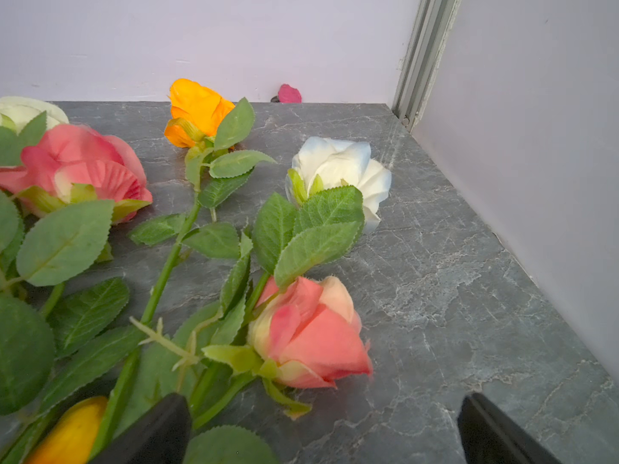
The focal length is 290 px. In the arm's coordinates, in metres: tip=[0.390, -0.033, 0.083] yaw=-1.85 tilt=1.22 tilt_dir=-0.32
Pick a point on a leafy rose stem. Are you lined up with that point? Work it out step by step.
Leafy rose stem: at (121, 391)
Going straight down, the gripper lands at: (307, 455)
Error right in the image ≈ -0.085 m
Error up in the image ≈ 0.014 m
Image right, in the arm's axes = (cos(yaw), sin(yaw)) = (cos(-1.85), sin(-1.85)) = (-0.276, -0.961)
Image up, in the arm's axes = (-sin(yaw), cos(yaw)) = (0.961, -0.276)
Move = error right × image right + error up × image up = -0.085 × (-0.276, -0.961) + 0.014 × (0.961, -0.276) = (0.037, 0.078) m
Target = tip + move = (0.390, -0.033) + (0.037, 0.078) = (0.427, 0.045) m
Length of the move = √(0.037² + 0.078²) = 0.086 m
Lined up (within 0.02 m)? 0.086 ≥ 0.02, so no
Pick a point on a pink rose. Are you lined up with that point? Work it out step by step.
Pink rose: at (304, 333)
Going straight down, the gripper lands at: (307, 455)
Error right in the image ≈ -0.007 m
Error up in the image ≈ 0.036 m
Image right, in the arm's axes = (cos(yaw), sin(yaw)) = (cos(-1.85), sin(-1.85)) = (-0.276, -0.961)
Image up, in the arm's axes = (-sin(yaw), cos(yaw)) = (0.961, -0.276)
Move = error right × image right + error up × image up = -0.007 × (-0.276, -0.961) + 0.036 × (0.961, -0.276) = (0.037, -0.003) m
Target = tip + move = (0.390, -0.033) + (0.037, -0.003) = (0.427, -0.036) m
Length of the move = √(0.037² + (-0.003)²) = 0.037 m
Lined up (within 0.02 m)? 0.037 ≥ 0.02, so no
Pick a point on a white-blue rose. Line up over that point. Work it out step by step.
White-blue rose: at (329, 163)
Going straight down, the gripper lands at: (307, 455)
Error right in the image ≈ 0.004 m
Error up in the image ≈ 0.152 m
Image right, in the arm's axes = (cos(yaw), sin(yaw)) = (cos(-1.85), sin(-1.85)) = (-0.276, -0.961)
Image up, in the arm's axes = (-sin(yaw), cos(yaw)) = (0.961, -0.276)
Move = error right × image right + error up × image up = 0.004 × (-0.276, -0.961) + 0.152 × (0.961, -0.276) = (0.145, -0.046) m
Target = tip + move = (0.390, -0.033) + (0.145, -0.046) = (0.535, -0.079) m
Length of the move = √(0.145² + (-0.046)²) = 0.152 m
Lined up before moving (within 0.02 m)? 0.152 ≥ 0.02, so no
